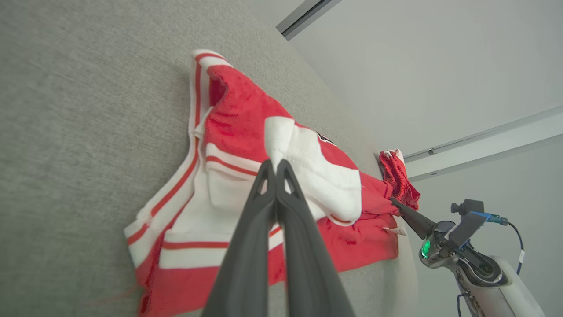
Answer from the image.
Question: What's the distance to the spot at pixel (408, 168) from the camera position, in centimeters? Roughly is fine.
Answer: 125 cm

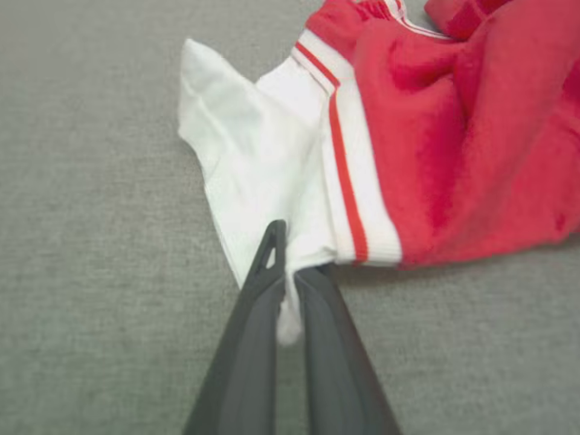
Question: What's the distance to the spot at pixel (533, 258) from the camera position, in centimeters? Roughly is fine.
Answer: 12 cm

